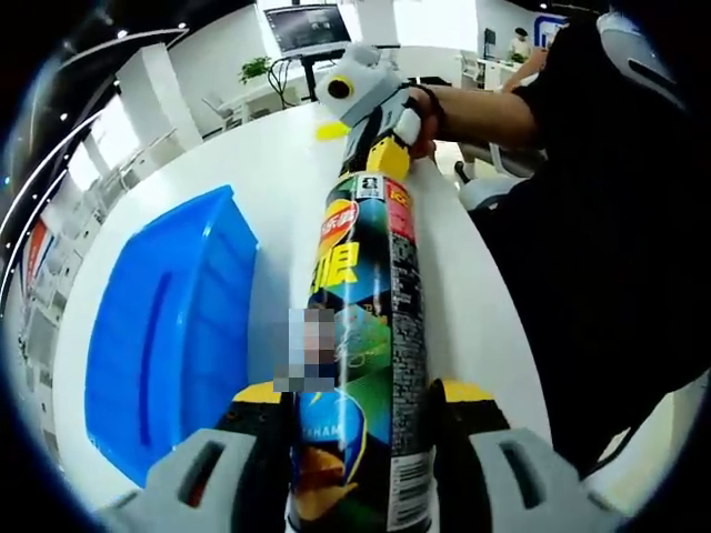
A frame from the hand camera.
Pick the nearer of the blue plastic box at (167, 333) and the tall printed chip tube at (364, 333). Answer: The tall printed chip tube.
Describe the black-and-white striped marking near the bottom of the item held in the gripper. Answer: It is a barcode made of thin black lines on a white background.
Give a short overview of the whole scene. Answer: A gripper holds a tall, colourful printed tube of chips above a white table, with a blue plastic bin to its left. Across the table, a person in dark clothing has a hand on another grey, black and yellow device. A bright room with desks, a monitor and a plant is in the background.
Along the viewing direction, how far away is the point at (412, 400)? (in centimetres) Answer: About 7.7 cm.
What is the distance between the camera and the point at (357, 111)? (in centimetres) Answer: About 20.6 cm.
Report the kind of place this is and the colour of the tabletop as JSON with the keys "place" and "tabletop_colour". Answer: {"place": "office", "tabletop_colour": "white"}
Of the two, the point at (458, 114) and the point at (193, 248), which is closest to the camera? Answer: The point at (193, 248).
